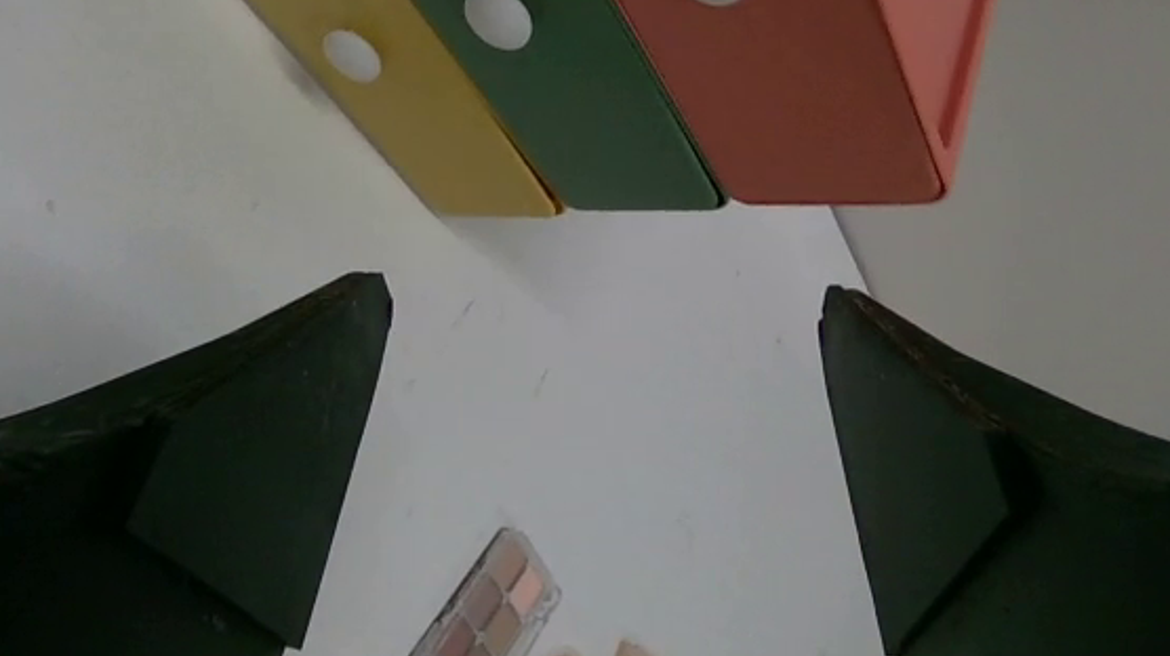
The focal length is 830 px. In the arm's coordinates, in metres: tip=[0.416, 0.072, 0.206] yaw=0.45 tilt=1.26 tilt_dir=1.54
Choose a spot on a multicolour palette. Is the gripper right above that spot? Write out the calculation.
Multicolour palette: at (478, 640)
Where the gripper would land: (113, 300)
Gap right in the image ≈ 0.163 m
Gap up in the image ≈ -0.151 m
Image right, in the arm's axes = (cos(yaw), sin(yaw)) = (cos(0.45), sin(0.45)) = (0.900, 0.435)
Image up, in the arm's axes = (-sin(yaw), cos(yaw)) = (-0.435, 0.900)
Move = gap right × image right + gap up × image up = 0.163 × (0.900, 0.435) + (-0.151) × (-0.435, 0.900) = (0.212, -0.065) m
Goal = tip + move = (0.416, 0.072) + (0.212, -0.065) = (0.628, 0.007) m
Length of the move = √(0.212² + (-0.065)²) = 0.222 m
Lined up (within 0.02 m)? 0.222 ≥ 0.02, so no
